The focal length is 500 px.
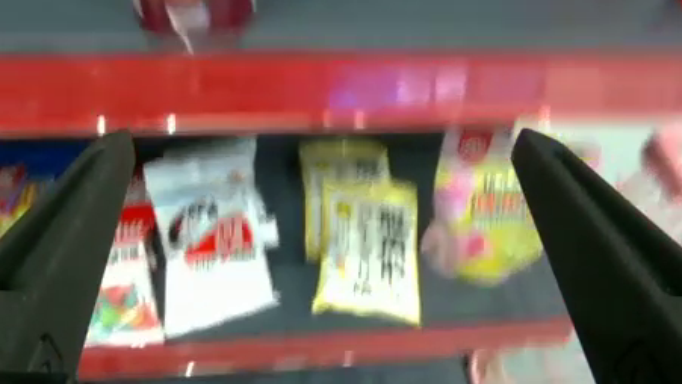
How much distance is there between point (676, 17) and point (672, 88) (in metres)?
0.050

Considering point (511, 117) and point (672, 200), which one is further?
point (672, 200)

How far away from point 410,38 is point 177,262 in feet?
1.420

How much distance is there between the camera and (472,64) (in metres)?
0.287

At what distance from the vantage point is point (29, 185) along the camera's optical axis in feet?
2.059

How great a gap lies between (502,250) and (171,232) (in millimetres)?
410

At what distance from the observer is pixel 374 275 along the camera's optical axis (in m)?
0.638

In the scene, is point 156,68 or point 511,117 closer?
point 156,68

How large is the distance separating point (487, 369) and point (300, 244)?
55.9 centimetres

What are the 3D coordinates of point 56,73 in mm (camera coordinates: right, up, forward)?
(-146, 61, 238)

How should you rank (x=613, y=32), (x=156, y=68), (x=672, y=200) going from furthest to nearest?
(x=672, y=200) → (x=613, y=32) → (x=156, y=68)

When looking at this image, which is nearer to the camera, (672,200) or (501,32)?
(501,32)

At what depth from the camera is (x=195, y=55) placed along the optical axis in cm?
24.9

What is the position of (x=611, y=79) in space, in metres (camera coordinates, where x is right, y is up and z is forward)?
(0.158, 0.067, 0.310)

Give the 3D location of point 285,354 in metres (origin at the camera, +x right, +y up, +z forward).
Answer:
(-0.069, -0.197, 0.612)

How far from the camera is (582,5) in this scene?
328 millimetres

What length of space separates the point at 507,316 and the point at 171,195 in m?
0.456

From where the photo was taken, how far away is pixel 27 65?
0.234 meters

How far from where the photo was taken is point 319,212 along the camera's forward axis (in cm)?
68.4

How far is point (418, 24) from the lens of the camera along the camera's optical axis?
29.0 cm

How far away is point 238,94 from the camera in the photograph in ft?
0.862

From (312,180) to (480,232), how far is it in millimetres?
234

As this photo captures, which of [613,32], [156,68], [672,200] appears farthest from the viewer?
[672,200]
